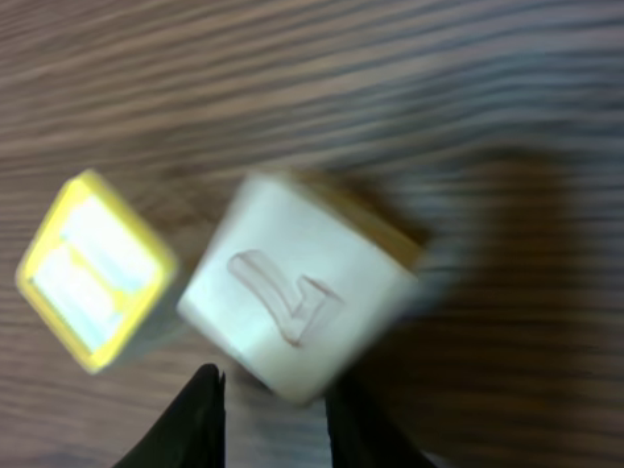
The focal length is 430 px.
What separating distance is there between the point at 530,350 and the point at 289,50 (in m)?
0.083

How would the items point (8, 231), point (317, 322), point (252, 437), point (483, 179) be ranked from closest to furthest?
point (317, 322) < point (483, 179) < point (252, 437) < point (8, 231)

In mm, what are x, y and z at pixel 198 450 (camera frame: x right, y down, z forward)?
(-18, 35, 67)

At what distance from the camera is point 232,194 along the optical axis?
0.107m

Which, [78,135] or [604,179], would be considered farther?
[78,135]

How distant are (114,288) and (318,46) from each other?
2.71 inches

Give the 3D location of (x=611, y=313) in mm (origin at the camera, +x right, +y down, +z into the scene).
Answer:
(56, 15, 83)

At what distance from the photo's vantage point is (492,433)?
0.091 metres

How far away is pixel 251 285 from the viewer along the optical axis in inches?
2.80

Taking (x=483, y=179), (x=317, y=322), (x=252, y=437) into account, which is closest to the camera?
(x=317, y=322)

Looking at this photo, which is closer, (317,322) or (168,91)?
(317,322)

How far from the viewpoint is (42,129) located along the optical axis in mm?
127

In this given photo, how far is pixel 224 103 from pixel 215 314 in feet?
0.188

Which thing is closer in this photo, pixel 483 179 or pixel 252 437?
pixel 483 179

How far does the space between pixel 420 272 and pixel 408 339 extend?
0.015 m

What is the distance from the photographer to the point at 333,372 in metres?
0.071

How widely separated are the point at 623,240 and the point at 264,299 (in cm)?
6.7

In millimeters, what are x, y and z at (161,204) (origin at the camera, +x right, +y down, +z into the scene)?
(-41, -8, 114)

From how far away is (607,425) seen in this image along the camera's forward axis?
0.278ft

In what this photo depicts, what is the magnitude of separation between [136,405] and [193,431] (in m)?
0.067

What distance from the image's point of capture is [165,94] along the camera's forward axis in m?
0.111

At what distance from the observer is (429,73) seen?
0.091 meters

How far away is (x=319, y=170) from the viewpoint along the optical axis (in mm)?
99
